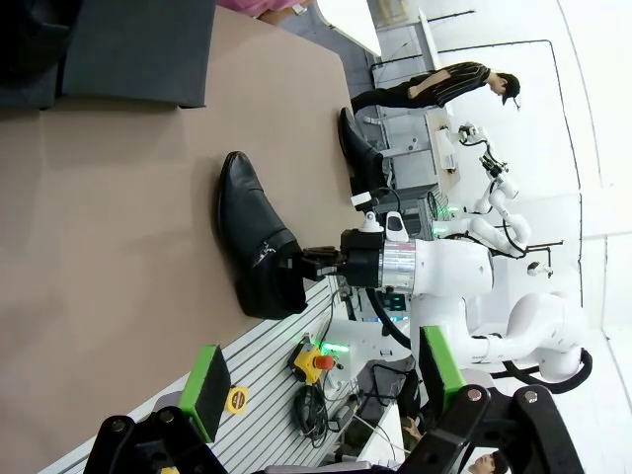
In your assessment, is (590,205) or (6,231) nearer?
(6,231)

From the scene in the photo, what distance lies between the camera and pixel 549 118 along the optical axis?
10.653 ft

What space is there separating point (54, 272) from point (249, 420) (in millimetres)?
594

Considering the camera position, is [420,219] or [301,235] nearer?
[301,235]

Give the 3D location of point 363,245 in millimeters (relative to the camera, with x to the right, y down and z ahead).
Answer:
(71, 4, 538)

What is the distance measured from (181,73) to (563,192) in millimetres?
4210

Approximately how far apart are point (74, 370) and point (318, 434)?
771 mm

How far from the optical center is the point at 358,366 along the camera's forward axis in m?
1.009

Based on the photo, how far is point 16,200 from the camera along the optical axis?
27.8 cm

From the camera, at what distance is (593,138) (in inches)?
119.99

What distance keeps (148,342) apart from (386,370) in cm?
320.3

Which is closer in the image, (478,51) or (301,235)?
(301,235)

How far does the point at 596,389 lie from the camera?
2.546 m

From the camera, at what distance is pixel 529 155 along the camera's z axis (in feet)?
11.342

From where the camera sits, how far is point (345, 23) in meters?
1.114

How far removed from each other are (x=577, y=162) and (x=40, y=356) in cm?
447.1

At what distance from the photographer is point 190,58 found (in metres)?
0.408

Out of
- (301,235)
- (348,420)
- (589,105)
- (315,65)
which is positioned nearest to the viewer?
(301,235)

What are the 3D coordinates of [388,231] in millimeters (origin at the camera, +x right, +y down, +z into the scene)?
(111, -18, 549)

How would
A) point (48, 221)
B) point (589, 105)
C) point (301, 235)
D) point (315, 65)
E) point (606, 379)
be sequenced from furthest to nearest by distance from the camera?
1. point (589, 105)
2. point (606, 379)
3. point (315, 65)
4. point (301, 235)
5. point (48, 221)

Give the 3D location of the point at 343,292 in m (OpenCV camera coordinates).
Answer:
(0.089, 0.168, 1.202)

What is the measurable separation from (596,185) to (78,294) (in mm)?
4506

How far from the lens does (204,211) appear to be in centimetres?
52.6
